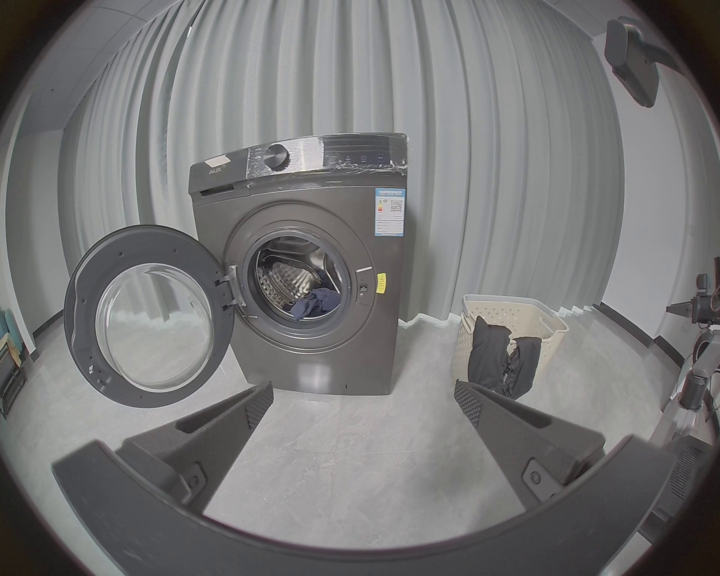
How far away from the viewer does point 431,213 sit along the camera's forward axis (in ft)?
3.294

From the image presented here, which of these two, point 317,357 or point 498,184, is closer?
point 317,357

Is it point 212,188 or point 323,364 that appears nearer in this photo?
point 212,188

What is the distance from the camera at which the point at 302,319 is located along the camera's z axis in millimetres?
641

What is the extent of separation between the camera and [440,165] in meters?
0.882

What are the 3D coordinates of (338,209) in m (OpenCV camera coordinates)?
(-0.050, -0.178, 0.432)

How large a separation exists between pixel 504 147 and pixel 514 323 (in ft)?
3.125

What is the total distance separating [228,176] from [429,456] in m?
0.978

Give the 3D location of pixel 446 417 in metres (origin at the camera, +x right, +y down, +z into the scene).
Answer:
(0.317, 0.476, 0.593)

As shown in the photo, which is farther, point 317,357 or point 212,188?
point 317,357

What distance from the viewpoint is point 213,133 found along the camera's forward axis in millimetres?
746

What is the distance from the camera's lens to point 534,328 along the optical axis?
654 millimetres

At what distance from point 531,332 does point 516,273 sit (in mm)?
563

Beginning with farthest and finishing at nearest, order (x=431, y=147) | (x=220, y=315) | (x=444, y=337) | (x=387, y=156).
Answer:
1. (x=444, y=337)
2. (x=431, y=147)
3. (x=220, y=315)
4. (x=387, y=156)

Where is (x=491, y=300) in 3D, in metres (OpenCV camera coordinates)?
(0.543, 0.056, 0.714)

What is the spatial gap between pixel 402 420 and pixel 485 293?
960 millimetres

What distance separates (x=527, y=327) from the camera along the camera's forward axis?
2.261ft

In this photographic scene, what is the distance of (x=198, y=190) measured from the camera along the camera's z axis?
0.402m

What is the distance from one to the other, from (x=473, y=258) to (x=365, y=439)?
1050 mm

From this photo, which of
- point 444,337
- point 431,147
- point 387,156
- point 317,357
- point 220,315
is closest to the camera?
point 387,156

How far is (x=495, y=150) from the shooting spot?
75.7 centimetres

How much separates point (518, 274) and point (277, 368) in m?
1.451

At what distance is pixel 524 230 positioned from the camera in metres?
0.966
